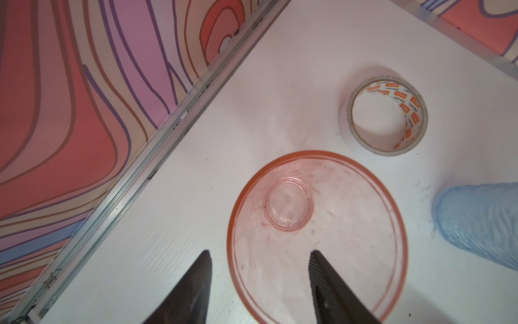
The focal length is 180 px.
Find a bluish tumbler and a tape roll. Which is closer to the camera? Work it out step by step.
Bluish tumbler: pixel (473, 212), depth ≈ 17.1 cm
Tape roll: pixel (389, 85), depth ≈ 21.9 cm
Comparison: 17.1 < 21.9
Closer to the camera: bluish tumbler
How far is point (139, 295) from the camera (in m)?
0.220
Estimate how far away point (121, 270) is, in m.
0.225
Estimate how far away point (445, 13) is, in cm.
25.6
